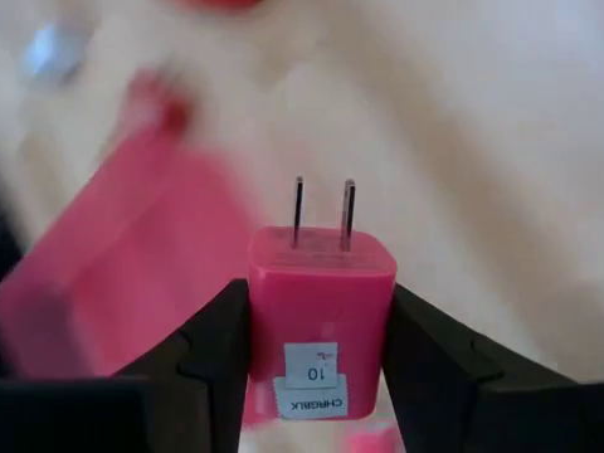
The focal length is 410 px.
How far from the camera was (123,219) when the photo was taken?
34.6 centimetres

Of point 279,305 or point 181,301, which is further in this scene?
point 181,301

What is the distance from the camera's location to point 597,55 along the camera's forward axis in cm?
19.7

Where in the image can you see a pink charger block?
(321, 296)

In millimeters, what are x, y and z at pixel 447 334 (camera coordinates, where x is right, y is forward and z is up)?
(26, 76, -20)

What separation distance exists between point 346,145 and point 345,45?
5.8 centimetres

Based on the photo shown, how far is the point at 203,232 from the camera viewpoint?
309 mm

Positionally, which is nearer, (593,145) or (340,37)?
(593,145)

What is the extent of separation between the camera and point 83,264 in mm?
376

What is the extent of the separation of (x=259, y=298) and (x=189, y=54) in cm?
26.0

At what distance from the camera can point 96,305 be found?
1.236 ft

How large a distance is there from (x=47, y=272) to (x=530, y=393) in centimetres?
41.7

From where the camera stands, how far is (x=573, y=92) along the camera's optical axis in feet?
0.664

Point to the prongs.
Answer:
(347,217)

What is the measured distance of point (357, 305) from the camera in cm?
8.6

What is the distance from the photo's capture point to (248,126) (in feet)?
0.920

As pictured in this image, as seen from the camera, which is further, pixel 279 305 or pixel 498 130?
pixel 498 130

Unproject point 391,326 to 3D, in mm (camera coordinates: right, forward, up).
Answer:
(20, 91, -22)

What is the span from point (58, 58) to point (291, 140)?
0.216 metres
